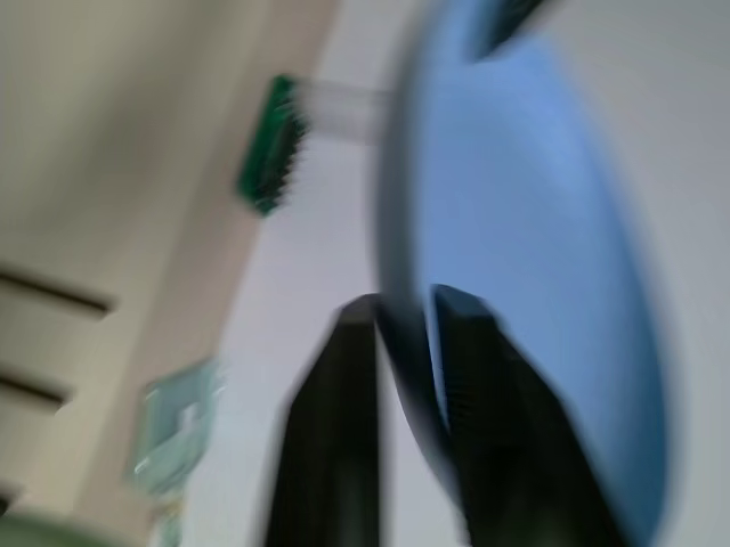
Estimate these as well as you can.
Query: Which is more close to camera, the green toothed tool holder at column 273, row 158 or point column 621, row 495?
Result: Point column 621, row 495
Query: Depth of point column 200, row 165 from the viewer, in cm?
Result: 41.8 cm
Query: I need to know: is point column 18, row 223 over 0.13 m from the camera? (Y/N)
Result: Y
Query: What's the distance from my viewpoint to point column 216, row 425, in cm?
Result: 56.6 cm
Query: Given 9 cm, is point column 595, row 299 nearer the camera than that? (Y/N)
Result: N
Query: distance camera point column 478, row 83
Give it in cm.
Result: 15.3 cm
